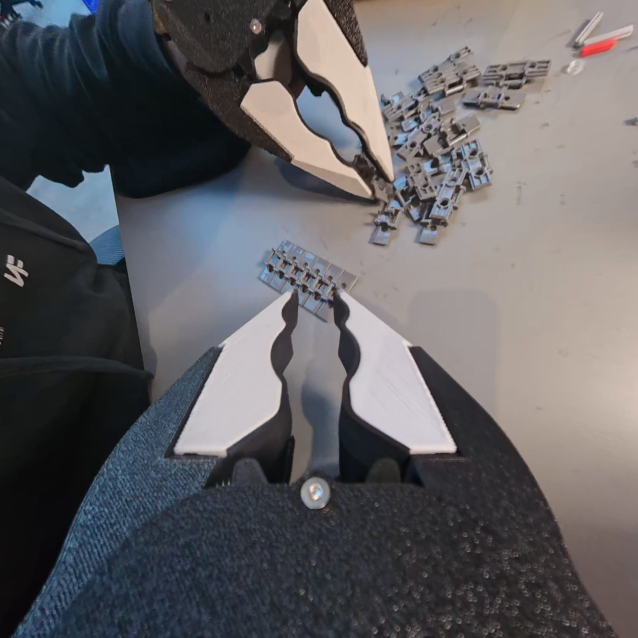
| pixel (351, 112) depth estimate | 0.163 m. |
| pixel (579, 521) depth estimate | 0.119 m. |
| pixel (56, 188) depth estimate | 0.729 m. |
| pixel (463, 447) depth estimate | 0.064 m. |
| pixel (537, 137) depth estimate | 0.171 m. |
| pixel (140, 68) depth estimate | 0.216 m. |
